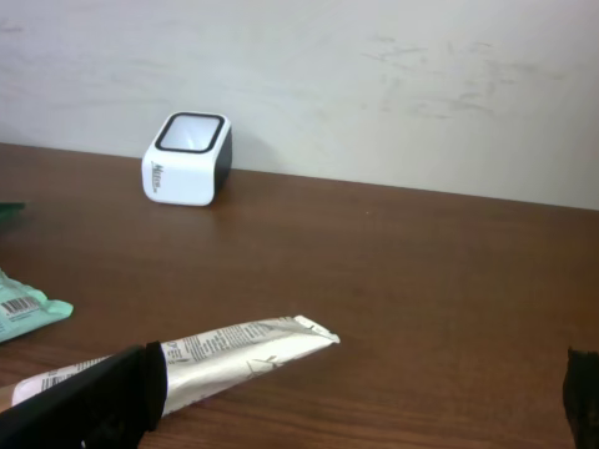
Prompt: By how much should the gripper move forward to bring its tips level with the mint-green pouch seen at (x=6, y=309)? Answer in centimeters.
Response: 17

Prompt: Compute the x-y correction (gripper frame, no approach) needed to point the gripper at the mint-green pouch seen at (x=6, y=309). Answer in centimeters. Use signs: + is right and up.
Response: (-26, -11)

